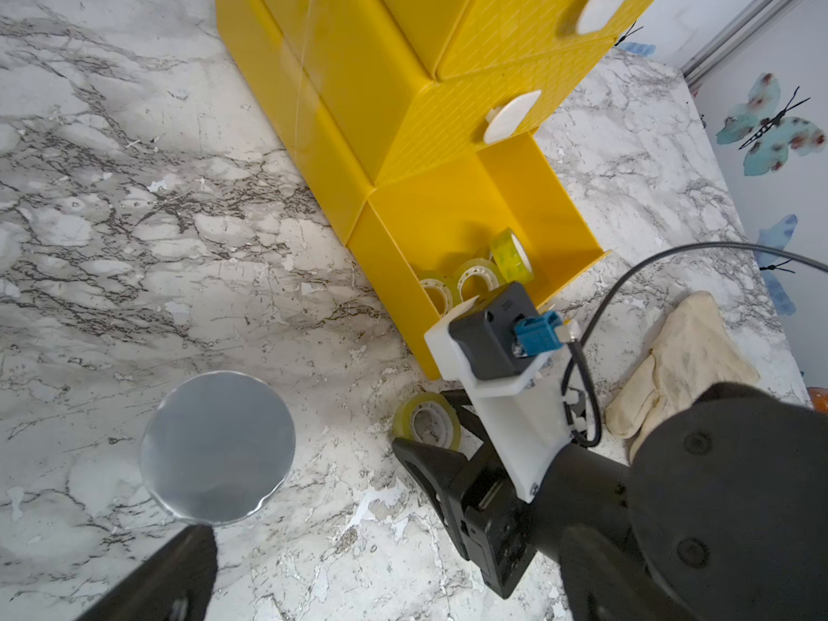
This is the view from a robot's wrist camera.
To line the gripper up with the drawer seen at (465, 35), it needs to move 31 millimetres to the right.
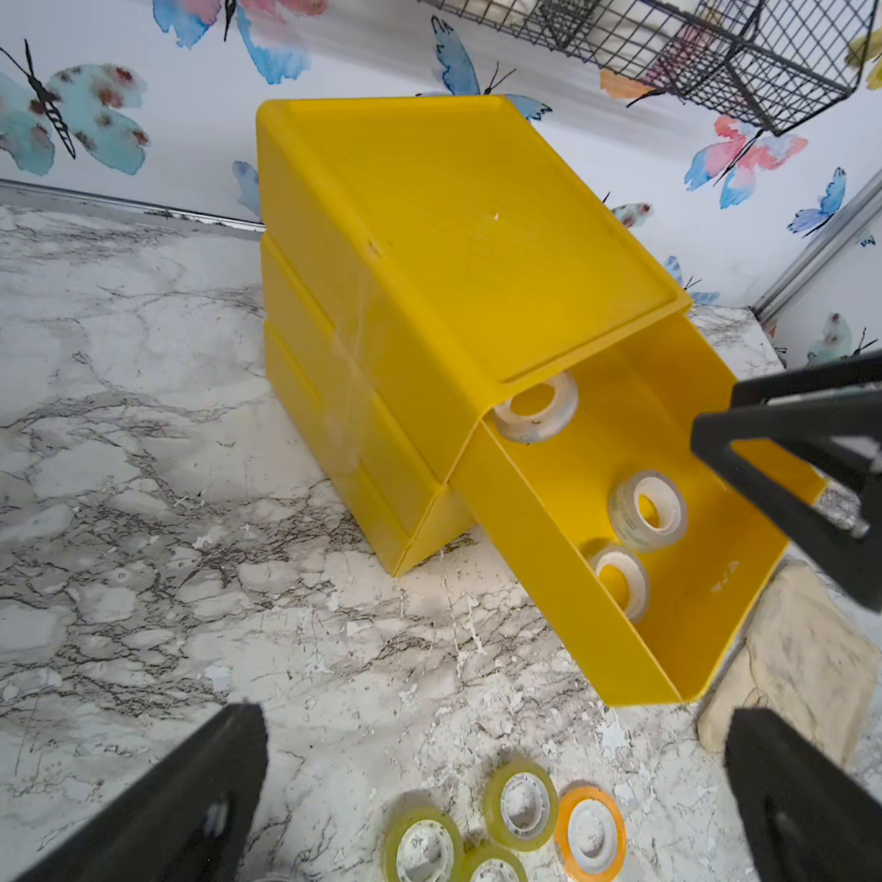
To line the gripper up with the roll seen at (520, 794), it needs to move 18 millimetres to the right.
